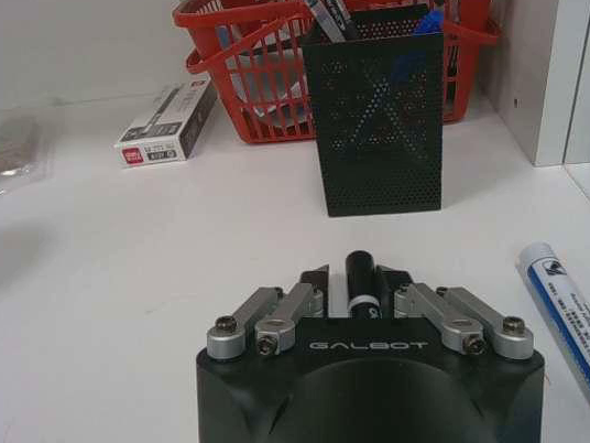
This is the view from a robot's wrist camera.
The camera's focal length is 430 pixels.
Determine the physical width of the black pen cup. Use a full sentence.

To fit around the black pen cup, the fingers should spread 6.9 cm.

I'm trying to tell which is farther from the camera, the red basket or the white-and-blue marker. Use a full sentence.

Between the white-and-blue marker and the red basket, the one that lies farther from the camera is the red basket.

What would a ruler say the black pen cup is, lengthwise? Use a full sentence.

Judging from the image, the black pen cup is about 12.8 cm long.

